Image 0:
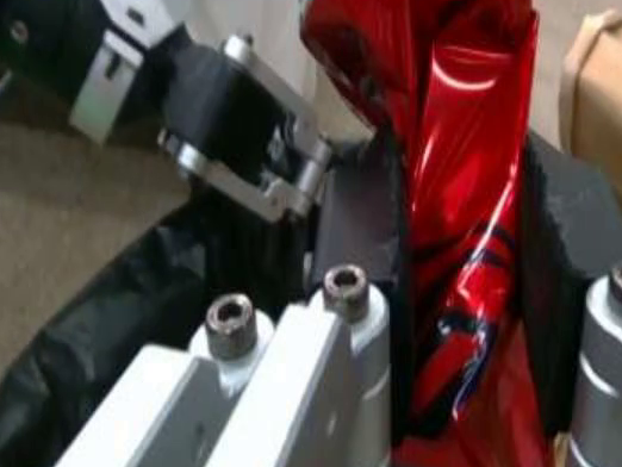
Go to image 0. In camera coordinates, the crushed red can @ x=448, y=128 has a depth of 9.9cm.
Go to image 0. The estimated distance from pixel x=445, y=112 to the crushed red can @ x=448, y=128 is 0.2cm.
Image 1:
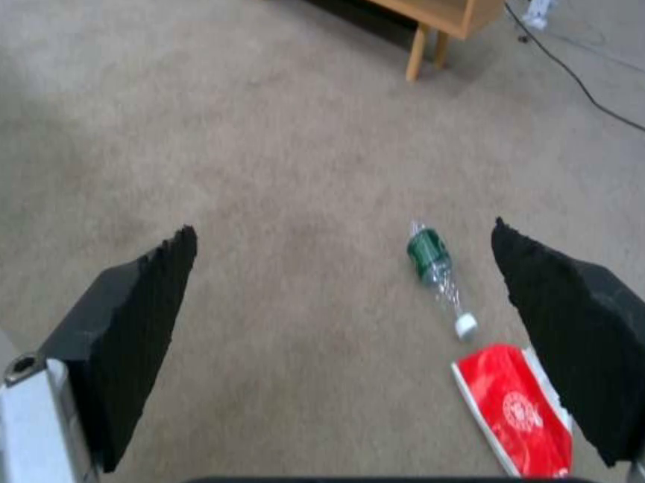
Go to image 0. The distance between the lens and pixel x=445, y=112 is 9.8cm.
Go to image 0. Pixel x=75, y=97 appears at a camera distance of 20.7cm.
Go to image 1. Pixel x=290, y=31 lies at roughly 128.2cm from the camera.
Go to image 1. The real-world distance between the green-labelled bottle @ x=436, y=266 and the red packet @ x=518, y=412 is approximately 20.0cm.
